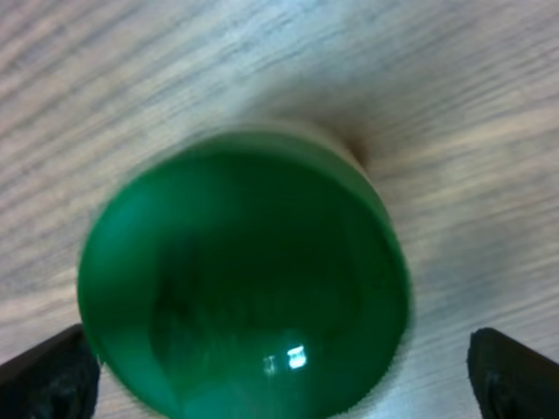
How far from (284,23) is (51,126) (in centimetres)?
10.1

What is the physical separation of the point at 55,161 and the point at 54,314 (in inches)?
2.91

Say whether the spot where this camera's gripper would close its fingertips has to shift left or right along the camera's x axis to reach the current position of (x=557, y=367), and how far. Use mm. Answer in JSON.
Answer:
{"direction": "right", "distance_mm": 49}

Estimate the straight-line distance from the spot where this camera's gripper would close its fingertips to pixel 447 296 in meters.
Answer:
0.094

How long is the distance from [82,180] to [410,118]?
0.442ft

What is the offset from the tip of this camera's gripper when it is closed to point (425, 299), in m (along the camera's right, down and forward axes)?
(0.060, 0.004, 0.066)

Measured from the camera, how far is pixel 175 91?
14.6cm

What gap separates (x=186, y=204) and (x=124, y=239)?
1.4 centimetres

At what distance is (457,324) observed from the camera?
0.162 m

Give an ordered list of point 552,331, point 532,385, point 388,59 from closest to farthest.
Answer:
1. point 532,385
2. point 388,59
3. point 552,331

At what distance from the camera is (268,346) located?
0.076 metres

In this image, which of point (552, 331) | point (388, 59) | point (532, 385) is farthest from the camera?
point (552, 331)

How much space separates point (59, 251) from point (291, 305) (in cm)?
13.8

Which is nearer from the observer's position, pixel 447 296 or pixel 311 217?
pixel 311 217

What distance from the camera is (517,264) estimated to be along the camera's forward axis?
0.152 metres

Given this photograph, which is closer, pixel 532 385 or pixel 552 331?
pixel 532 385

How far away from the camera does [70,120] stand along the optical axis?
0.153 meters

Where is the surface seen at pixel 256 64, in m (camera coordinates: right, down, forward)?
(-0.008, -0.054, 0.140)

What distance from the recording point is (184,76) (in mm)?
144

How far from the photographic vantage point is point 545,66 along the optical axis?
131 mm

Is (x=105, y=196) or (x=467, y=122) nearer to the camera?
(x=467, y=122)

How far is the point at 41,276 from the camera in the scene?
0.175 metres

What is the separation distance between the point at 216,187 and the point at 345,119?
8.5cm

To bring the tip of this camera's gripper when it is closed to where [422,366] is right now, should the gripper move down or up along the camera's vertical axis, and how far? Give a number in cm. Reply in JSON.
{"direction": "down", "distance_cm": 3.7}

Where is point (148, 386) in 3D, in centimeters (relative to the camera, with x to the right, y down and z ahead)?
(-2.7, 3.7, 8.0)

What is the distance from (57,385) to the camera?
7.9cm

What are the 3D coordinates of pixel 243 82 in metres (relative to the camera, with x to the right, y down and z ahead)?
(-0.013, -0.048, 0.142)
